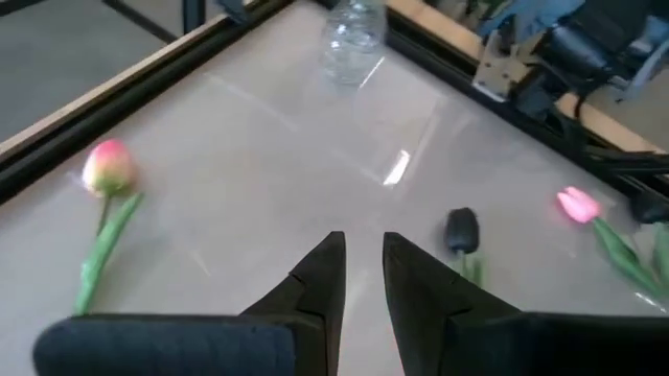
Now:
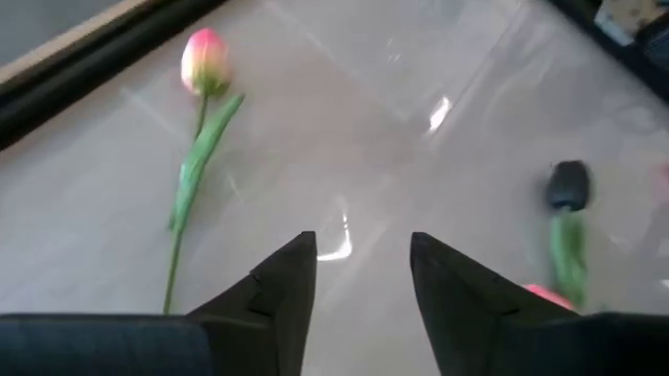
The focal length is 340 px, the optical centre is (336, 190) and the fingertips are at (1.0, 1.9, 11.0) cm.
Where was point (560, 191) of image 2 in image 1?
[452, 236]
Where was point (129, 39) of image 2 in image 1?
[30, 161]
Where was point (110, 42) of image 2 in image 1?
[12, 165]
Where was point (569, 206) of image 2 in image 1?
[461, 249]
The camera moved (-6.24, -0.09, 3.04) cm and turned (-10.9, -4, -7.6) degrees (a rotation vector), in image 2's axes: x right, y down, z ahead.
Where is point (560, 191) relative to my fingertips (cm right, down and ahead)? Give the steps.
Match in image 1: (452, 236)
Lens distortion: small
Corrected for the turn = (452, 236) rotated by (10.9, 4, 7.6) degrees = (475, 188)
Shift in x = 475 − 560 = -85 px
Pixels from centre = 475 − 336 = 139 px
Depth = (focal length × move right − pixels from centre × move ahead) ÷ shift = (340 × (-6.24) − 139 × 3.04) ÷ (-85) = (-2121.6 − 422.56) ÷ (-85) = -2544.16 ÷ (-85) = 29.9 cm
Right of the camera ≈ 20.0 cm
Down from the camera ≈ 0.1 cm
Offset = (right, down, depth) − fingertips = (20.0, 0.1, 29.9) − (1.0, 1.9, 11.0) = (19.0, -1.8, 18.9) cm
Between the fingers? no
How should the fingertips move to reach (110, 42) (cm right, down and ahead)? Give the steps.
Match in image 1: (12, 165)
Lens distortion: small
Corrected for the turn = (12, 165) rotated by (10.9, 4, 7.6) degrees = (52, 61)
Shift in x = 52 − 110 = -58 px
Pixels from centre = 52 − 336 = -284 px
Depth = (focal length × move right − pixels from centre × move ahead) ÷ shift = (340 × (-6.24) − (-284) × 3.04) ÷ (-58) = (-2121.6 − (-863.36)) ÷ (-58) = -1258.24 ÷ (-58) = 21.7 cm
Right of the camera ≈ -14.7 cm
Down from the camera ≈ -9.6 cm
Offset = (right, down, depth) − fingertips = (-14.7, -9.6, 21.7) − (1.0, 1.9, 11.0) = (-15.7, -11.5, 10.7) cm
Between the fingers? no
